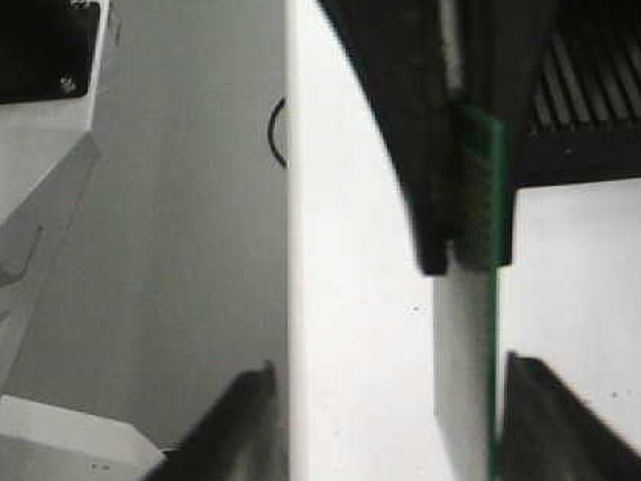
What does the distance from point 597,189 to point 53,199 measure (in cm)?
30.7

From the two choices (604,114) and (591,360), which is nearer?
(591,360)

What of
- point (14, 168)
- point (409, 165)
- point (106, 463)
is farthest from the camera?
point (106, 463)

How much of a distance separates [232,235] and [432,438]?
994mm

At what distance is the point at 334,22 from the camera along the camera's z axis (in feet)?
0.419

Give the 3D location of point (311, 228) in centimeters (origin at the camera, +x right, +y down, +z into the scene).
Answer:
(-0.5, -0.6, 38.9)

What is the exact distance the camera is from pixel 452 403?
159mm

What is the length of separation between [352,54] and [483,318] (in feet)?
0.163

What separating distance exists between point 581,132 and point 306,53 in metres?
0.175

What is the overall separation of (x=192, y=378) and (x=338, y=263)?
2.770 ft

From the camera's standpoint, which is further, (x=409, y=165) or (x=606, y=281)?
(x=606, y=281)

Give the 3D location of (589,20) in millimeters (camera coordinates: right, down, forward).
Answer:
(149, -122, 408)

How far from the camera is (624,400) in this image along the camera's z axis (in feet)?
1.069

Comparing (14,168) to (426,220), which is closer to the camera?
(426,220)

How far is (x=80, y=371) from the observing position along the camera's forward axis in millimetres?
1200

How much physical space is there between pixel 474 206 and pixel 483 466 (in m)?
0.047

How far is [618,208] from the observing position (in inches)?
14.85

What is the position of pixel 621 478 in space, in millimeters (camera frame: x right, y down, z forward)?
(31, 25, 78)

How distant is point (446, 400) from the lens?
167 mm

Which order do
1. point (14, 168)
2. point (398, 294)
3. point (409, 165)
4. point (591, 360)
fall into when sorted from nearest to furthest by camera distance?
1. point (409, 165)
2. point (591, 360)
3. point (398, 294)
4. point (14, 168)

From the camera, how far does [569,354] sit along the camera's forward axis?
1.113 ft

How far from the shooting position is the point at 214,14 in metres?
1.580

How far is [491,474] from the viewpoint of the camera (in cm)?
12.9
